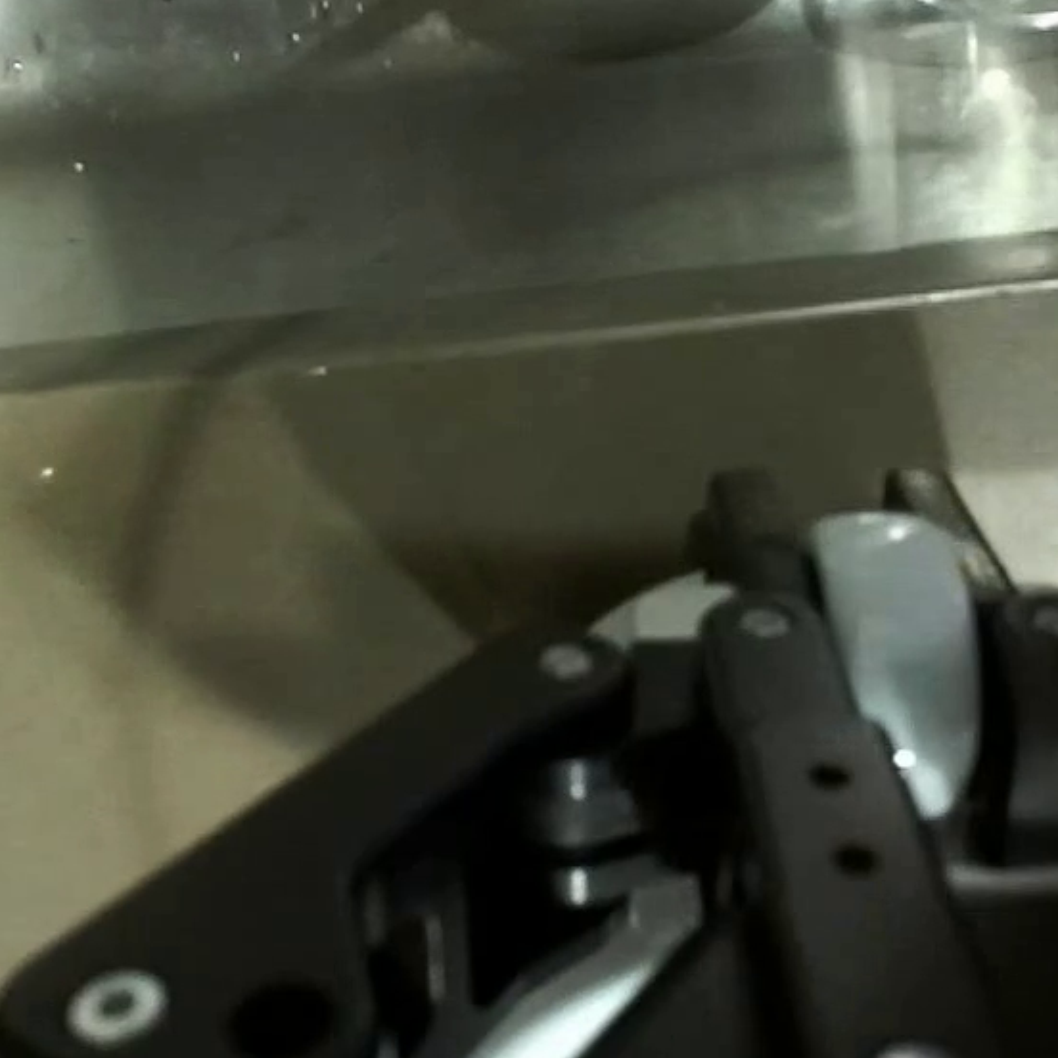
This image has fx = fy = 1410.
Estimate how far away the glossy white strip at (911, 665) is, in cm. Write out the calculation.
True span ≈ 3.2 cm
Edges: (879, 512), (945, 820)
Span in the image = sqrt((945 - 879)^2 + (820 - 512)^2) = 315 px
Distance from the camera = focal length * true span / span in the image = 1410 * 3.2 / 315 = 14.3 cm
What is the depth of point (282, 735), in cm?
24.3
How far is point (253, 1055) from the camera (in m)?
0.086
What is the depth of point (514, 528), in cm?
22.0
